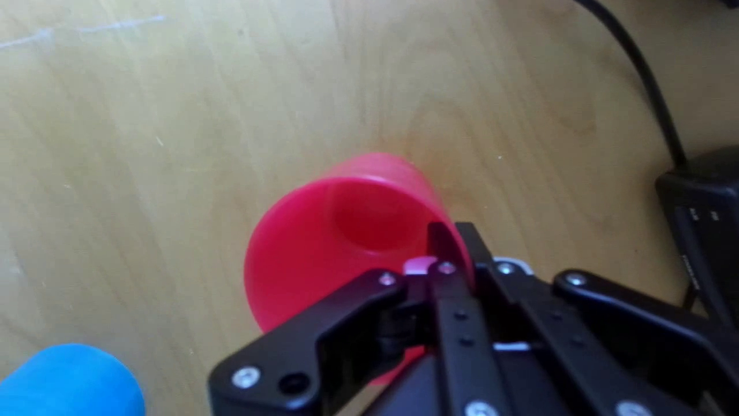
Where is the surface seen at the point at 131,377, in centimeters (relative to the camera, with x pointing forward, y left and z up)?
(24.2, 13.8, -9.6)

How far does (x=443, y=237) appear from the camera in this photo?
151 mm

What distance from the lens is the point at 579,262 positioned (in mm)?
224

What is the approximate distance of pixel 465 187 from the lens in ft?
0.715

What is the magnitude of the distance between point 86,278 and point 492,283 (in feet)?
0.721

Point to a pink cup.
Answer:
(323, 243)

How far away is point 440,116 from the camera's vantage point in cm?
21.1

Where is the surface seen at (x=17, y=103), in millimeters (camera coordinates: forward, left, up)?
(214, 179, 53)

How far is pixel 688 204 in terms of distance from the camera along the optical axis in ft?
0.630

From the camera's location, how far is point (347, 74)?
0.208 metres

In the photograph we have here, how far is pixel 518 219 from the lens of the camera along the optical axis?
0.723ft

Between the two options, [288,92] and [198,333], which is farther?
[198,333]

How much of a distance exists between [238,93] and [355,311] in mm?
148

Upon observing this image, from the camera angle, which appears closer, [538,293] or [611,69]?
[538,293]

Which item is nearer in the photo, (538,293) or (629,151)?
(538,293)

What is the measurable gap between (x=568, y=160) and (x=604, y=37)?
0.060 metres

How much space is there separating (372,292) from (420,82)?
129mm

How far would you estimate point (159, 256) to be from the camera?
0.749 feet
